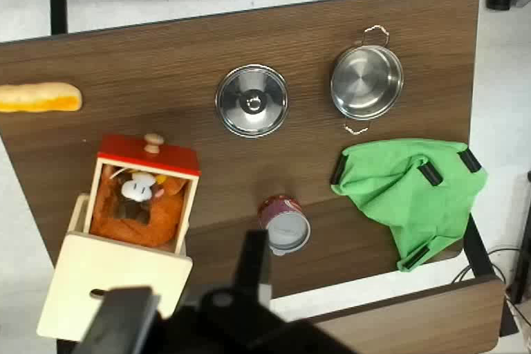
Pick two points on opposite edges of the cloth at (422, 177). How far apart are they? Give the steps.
True size ≈ 17.9 cm
Edge pixels: (372, 219), (463, 143)
Apparent size = √((463 − 372)² + (219 − 143)²) = 119 px
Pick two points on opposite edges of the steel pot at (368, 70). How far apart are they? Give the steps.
True size ≈ 10.2 cm
Edge pixels: (340, 54), (391, 105)
Apparent size = √((391 − 340)² + (105 − 54)²) = 72 px
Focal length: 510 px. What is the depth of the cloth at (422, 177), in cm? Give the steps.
Distance from the camera = focal length × true size ÷ apparent size = 510 × 17.9 ÷ 119 = 76.7 cm
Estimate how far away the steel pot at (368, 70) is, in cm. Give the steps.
Distance from the camera = focal length × true size ÷ apparent size = 510 × 10.2 ÷ 72 = 72.2 cm
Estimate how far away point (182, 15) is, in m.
1.264
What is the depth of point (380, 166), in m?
0.752
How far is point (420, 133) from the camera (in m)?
0.749
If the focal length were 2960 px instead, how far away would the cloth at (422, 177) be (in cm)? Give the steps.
Distance from the camera = focal length × true size ÷ apparent size = 2960 × 17.9 ÷ 119 = 445.2 cm
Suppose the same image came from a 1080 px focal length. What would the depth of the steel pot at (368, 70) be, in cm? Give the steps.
Distance from the camera = focal length × true size ÷ apparent size = 1080 × 10.2 ÷ 72 = 153.0 cm
